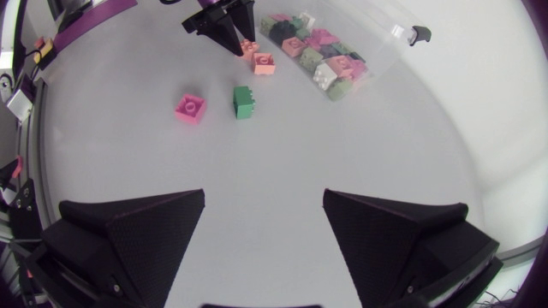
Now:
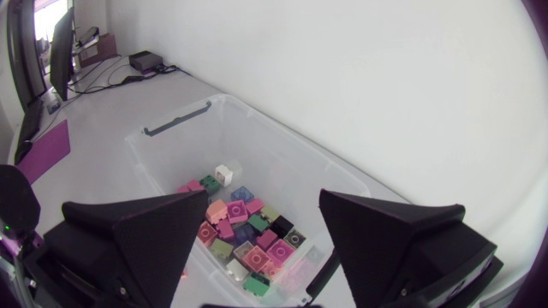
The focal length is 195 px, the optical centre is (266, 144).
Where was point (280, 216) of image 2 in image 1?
[355, 53]
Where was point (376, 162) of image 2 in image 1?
[421, 64]
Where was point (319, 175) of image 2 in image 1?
[395, 16]
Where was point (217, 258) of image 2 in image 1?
[301, 68]
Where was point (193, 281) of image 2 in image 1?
[276, 79]
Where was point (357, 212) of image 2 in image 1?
on the gripper
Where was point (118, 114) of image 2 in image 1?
out of view
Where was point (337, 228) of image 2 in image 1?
on the gripper
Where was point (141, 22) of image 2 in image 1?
out of view
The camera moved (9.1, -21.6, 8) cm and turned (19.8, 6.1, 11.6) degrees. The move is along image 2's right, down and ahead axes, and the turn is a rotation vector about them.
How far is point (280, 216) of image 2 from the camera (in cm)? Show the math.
Same point in image 1: (355, 53)
Lens distortion: too large to triangulate
Depth by eye ≈ 32.4 cm
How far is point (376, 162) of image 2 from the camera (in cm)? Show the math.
Same point in image 1: (421, 64)
Lens distortion: too large to triangulate
Depth by eye ≈ 45.6 cm
